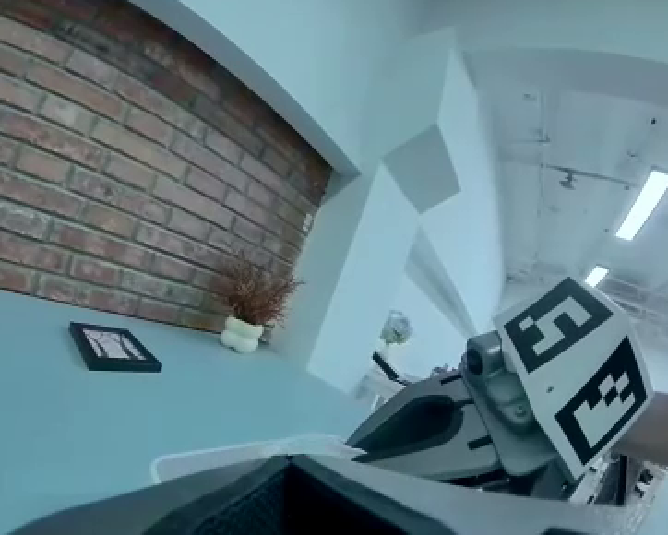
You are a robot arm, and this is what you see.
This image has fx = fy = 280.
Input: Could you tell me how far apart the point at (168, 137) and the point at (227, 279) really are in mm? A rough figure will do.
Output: 414
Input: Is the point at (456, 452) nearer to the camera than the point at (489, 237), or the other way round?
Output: point at (456, 452)
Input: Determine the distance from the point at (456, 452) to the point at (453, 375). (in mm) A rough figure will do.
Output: 70
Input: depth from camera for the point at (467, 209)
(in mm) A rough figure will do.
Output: 2078
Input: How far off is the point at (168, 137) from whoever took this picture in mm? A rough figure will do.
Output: 584
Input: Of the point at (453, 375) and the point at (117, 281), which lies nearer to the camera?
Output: point at (453, 375)
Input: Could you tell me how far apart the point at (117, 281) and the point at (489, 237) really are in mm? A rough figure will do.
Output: 3193
